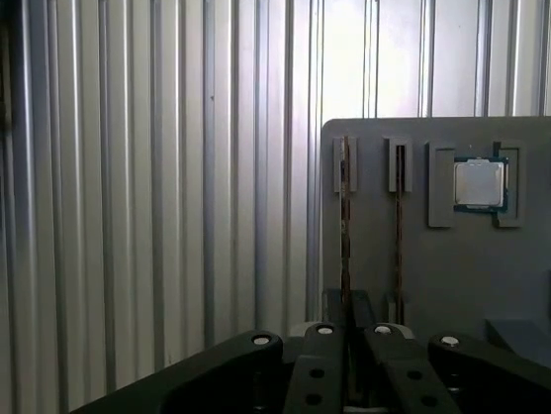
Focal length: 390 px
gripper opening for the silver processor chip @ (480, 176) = 32 millimeters
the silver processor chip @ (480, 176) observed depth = 262 millimeters
